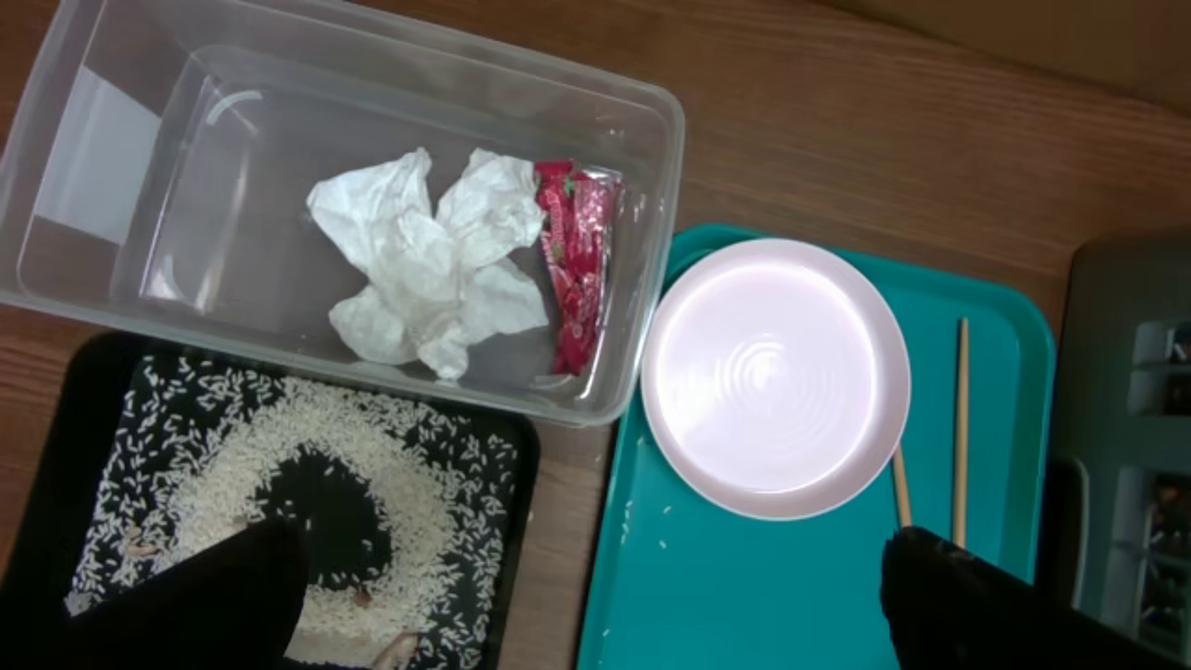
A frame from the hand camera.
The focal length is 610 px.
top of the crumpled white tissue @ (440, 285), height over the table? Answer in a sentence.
Its top is 4.6cm up.
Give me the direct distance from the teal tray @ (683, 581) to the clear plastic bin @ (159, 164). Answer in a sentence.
It's about 42.0cm.
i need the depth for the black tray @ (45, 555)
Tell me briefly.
Somewhere near 35.1cm.
